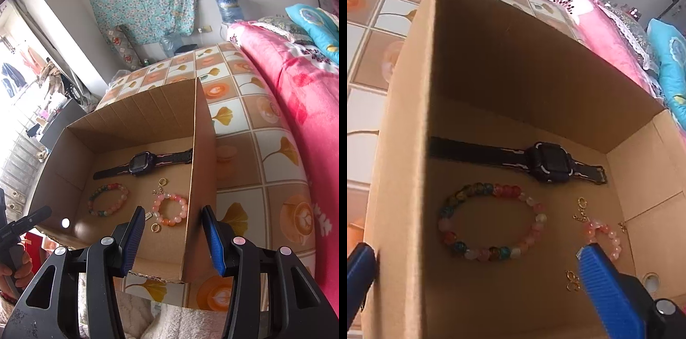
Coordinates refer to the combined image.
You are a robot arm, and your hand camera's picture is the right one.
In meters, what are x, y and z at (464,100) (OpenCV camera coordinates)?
(-0.049, -0.065, 0.260)

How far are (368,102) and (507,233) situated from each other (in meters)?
0.16

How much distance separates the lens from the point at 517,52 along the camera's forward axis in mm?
225

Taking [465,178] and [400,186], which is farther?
[465,178]

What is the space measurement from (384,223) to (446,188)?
10.2 cm

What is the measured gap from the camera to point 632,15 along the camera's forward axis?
3.973 ft

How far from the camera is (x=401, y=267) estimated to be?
0.259 feet

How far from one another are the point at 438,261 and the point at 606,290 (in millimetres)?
126

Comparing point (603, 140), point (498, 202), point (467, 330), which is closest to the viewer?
point (467, 330)

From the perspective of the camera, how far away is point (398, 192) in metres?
0.10

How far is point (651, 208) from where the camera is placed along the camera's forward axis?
314 mm

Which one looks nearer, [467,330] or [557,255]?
[467,330]

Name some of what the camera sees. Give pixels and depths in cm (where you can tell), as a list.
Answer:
- multicoloured bracelet [490, 223]
- cardboard box [402, 187]
- dark wristwatch [544, 161]: 27.3 cm

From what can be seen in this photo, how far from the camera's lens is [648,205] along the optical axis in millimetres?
318

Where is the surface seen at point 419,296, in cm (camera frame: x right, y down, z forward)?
(-2.6, 3.6, 7.0)

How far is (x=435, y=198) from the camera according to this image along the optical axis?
202 millimetres

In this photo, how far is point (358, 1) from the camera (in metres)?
0.26

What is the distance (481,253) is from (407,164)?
121 mm
